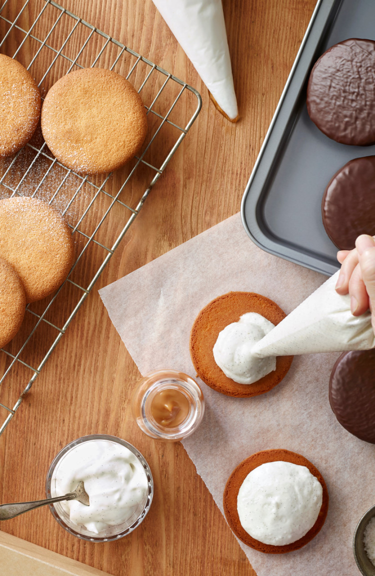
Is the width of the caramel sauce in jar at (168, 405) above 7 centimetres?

No

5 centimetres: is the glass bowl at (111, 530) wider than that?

Yes

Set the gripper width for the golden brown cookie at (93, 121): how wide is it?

7.4 centimetres

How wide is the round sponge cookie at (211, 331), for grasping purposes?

7.8 centimetres

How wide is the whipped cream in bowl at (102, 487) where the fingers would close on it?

7.5 centimetres

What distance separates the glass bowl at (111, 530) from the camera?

44.2 centimetres

